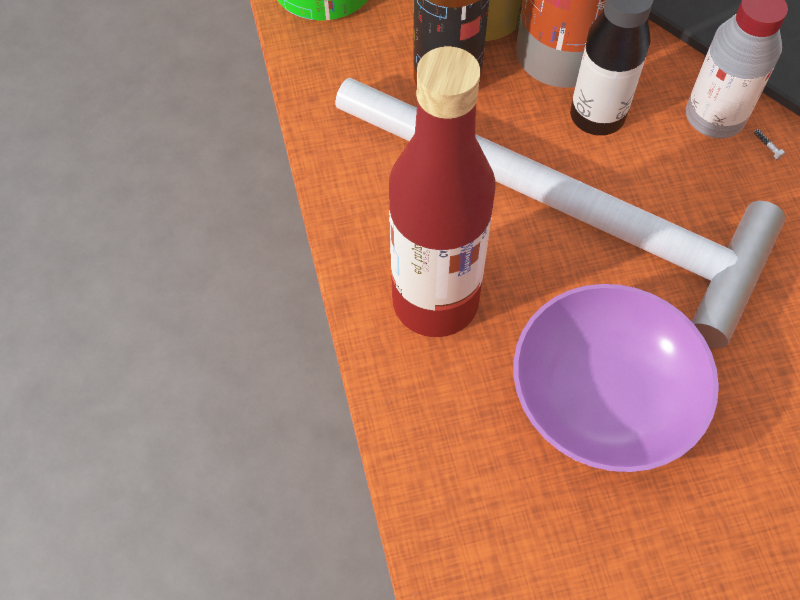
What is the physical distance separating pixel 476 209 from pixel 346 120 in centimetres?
24.1

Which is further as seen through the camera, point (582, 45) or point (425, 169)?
point (582, 45)

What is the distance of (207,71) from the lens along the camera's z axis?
1700 mm

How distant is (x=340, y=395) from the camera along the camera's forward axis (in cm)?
140.9

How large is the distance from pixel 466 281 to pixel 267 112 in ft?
3.776

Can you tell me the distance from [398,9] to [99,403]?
0.860m

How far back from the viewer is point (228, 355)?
4.725 ft

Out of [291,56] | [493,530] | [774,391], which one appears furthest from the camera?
[291,56]

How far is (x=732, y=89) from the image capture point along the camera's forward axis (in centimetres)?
67.0

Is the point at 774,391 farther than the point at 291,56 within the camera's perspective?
No

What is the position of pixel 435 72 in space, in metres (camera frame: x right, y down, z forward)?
(0.017, -0.108, 0.451)

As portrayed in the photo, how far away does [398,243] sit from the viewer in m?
0.558

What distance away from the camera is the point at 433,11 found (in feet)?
2.158

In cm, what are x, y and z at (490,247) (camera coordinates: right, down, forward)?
(6.4, -3.7, 67.4)

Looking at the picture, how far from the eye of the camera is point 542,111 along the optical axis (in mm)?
730

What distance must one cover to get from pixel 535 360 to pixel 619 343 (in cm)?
6.1

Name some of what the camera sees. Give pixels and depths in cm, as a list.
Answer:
- bolt [770,145]: 70.7 cm

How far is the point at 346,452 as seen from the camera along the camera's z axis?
136.8 centimetres
